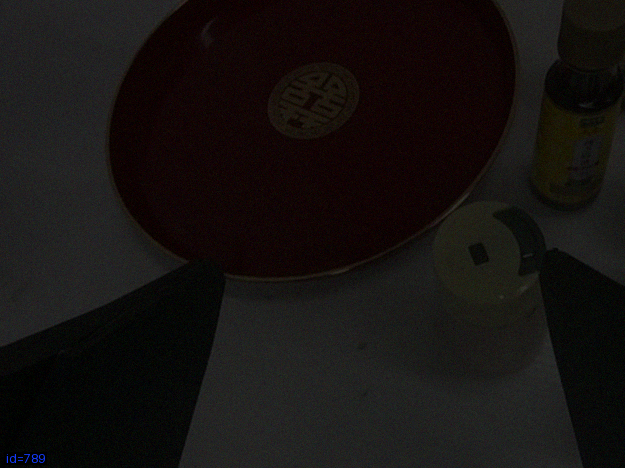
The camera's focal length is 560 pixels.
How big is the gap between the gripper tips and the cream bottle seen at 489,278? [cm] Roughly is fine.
9
